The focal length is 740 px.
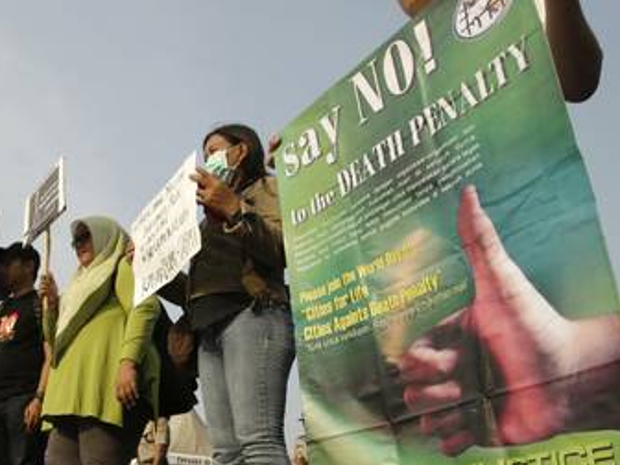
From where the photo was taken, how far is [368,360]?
2.25 metres

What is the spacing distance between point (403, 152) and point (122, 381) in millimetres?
1862

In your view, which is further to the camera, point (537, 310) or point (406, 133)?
point (406, 133)

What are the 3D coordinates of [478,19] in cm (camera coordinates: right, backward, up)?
(47, -208, 59)

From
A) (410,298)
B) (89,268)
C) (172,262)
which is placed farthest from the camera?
(89,268)

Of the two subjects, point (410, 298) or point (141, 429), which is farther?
point (141, 429)

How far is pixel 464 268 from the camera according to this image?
1973 millimetres

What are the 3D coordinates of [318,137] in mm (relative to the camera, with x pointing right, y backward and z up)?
(29, -2663, 343)

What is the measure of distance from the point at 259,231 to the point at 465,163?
1080 mm

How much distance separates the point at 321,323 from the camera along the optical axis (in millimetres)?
2462

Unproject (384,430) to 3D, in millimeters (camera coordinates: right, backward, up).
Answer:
(217, -2165, -580)

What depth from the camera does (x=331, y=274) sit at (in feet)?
8.04

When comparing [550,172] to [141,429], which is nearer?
[550,172]

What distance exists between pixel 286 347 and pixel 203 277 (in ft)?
1.58

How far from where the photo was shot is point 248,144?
343 cm

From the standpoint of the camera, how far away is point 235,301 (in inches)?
116

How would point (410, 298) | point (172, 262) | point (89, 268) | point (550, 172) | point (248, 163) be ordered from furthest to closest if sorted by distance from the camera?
point (89, 268)
point (248, 163)
point (172, 262)
point (410, 298)
point (550, 172)

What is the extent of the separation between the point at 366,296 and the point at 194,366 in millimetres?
1567

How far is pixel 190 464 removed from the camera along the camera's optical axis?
16.1m

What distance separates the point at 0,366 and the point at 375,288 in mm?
3260

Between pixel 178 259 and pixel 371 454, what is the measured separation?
1102 millimetres

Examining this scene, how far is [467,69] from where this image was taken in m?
2.08

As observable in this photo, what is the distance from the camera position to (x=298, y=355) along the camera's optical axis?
8.30ft
